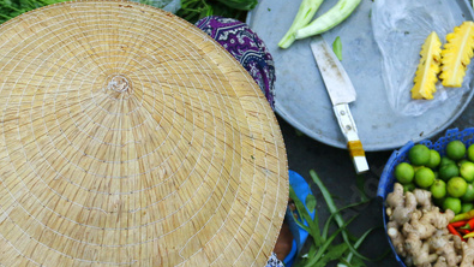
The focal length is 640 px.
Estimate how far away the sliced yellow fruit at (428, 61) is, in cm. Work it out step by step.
Opposite edges: (433, 31), (417, 99)
Physical span ≈ 30.5 cm
Span in the image = √((433 - 417)² + (99 - 31)²) = 70 px
Depth = focal length × physical span / span in the image = 640 × 30.5 / 70 = 278.9 cm
